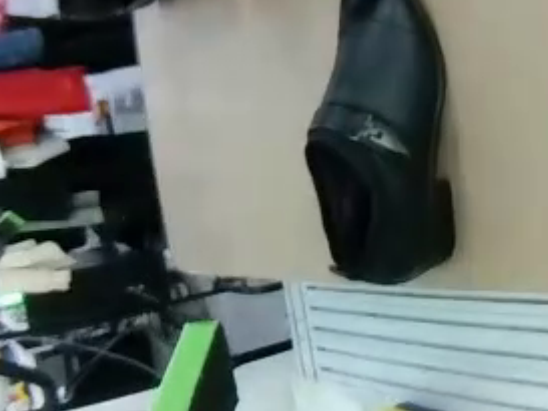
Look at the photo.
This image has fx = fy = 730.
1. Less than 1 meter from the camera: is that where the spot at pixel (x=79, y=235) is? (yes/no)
no
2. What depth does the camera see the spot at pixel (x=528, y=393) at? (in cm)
approx. 72.5 centimeters
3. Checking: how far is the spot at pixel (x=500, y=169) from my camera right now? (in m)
approx. 0.533 meters
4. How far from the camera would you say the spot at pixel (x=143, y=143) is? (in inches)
approx. 86.4 inches
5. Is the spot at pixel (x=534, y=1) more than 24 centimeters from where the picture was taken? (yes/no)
yes
